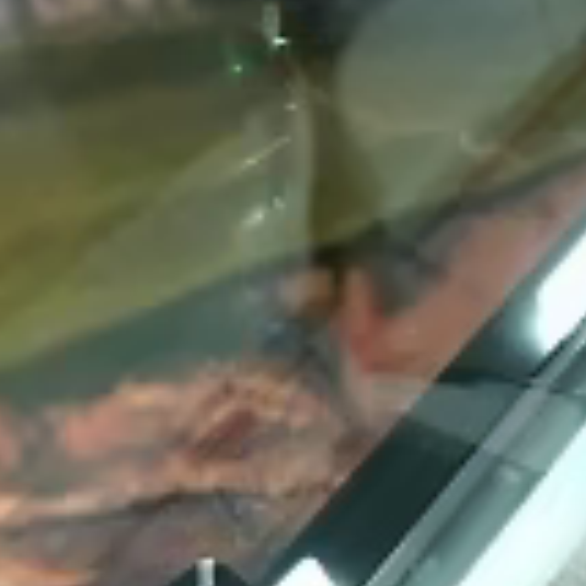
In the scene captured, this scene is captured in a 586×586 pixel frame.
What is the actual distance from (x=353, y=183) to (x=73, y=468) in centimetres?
17.0

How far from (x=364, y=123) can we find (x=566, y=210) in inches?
5.34

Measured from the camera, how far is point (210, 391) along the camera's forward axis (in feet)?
1.59

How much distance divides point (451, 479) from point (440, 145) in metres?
0.14

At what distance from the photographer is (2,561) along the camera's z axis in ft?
1.40

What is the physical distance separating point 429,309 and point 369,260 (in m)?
0.04

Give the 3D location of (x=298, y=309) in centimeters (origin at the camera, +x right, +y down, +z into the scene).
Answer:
(0.2, 0.6, 51.7)

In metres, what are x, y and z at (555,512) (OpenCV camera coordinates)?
(0.120, 0.100, 0.602)

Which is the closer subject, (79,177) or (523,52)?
(79,177)

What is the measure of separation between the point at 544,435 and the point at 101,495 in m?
0.24

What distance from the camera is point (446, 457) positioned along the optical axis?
1.900ft

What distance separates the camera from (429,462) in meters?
0.57

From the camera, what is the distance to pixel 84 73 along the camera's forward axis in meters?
0.44

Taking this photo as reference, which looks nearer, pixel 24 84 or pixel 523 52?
pixel 24 84

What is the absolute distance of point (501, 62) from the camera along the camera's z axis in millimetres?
598

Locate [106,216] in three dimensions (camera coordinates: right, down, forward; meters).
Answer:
(-0.064, -0.026, 0.451)

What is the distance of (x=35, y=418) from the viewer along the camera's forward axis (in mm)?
433

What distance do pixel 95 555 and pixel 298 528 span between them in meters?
0.10

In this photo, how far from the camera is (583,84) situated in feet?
2.09

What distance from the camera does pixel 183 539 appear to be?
48.1 cm
